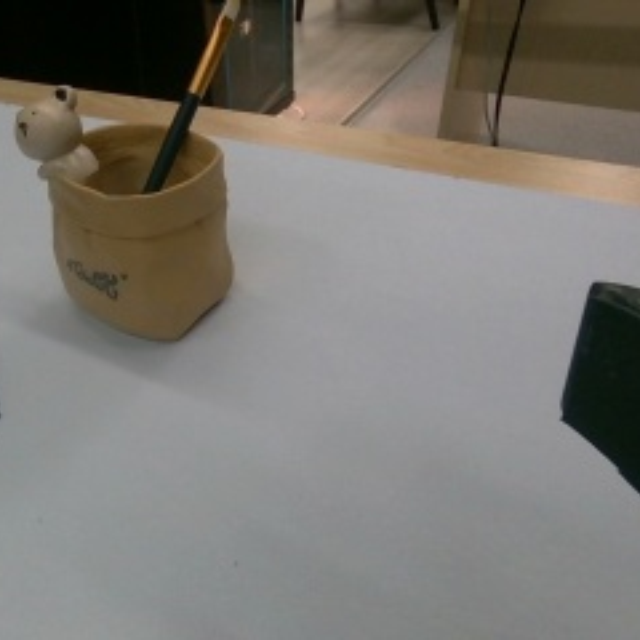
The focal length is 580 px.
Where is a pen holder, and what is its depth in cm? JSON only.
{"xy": [142, 260], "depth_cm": 23.9}
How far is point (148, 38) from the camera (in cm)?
139.8
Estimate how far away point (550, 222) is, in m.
0.328
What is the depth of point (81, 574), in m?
0.187
